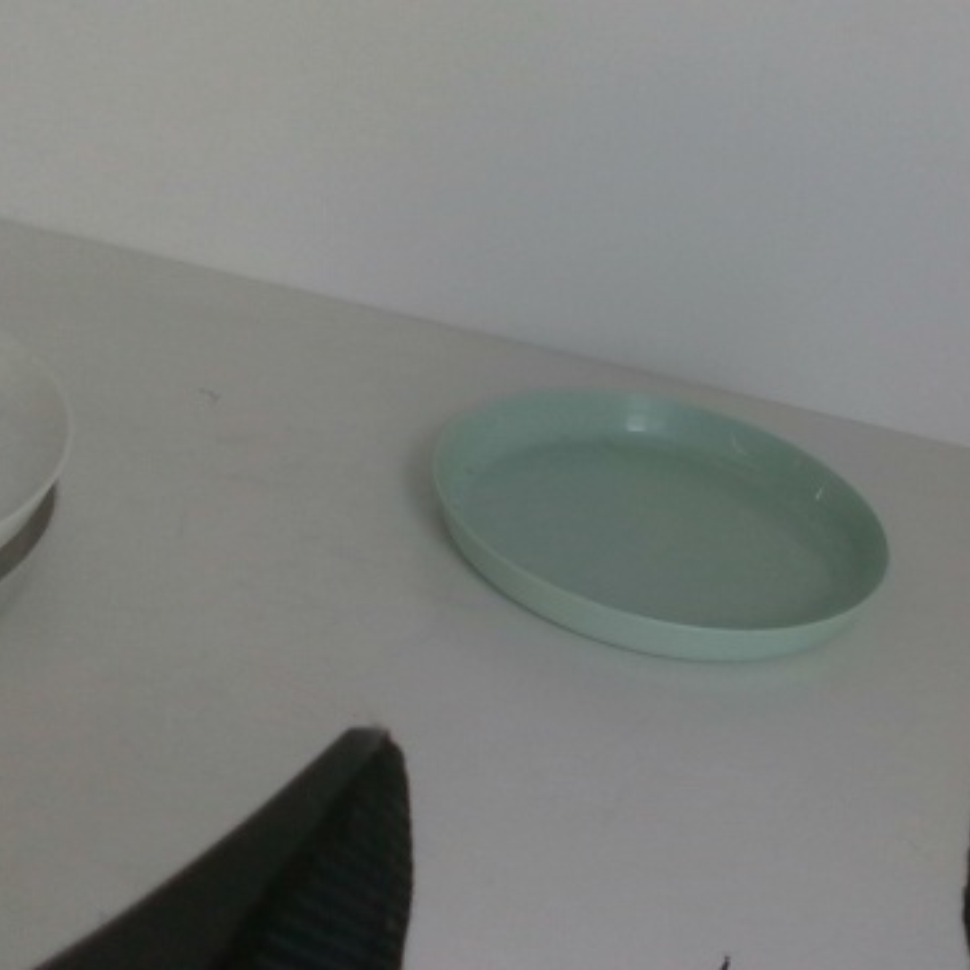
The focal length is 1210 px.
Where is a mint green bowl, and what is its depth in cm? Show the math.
Pixel: (639, 513)
Edge pixels: (434, 465), (875, 586)
Size in the image = sqrt((875 - 434)^2 + (586 - 465)^2) = 457 px
Physical size: about 18.1 cm
Distance from the camera = focal length * physical size / size in the image = 1210 * 18.1 / 457 = 47.9 cm
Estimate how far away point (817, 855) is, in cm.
35.3
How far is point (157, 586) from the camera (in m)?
0.401
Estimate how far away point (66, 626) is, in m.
0.373
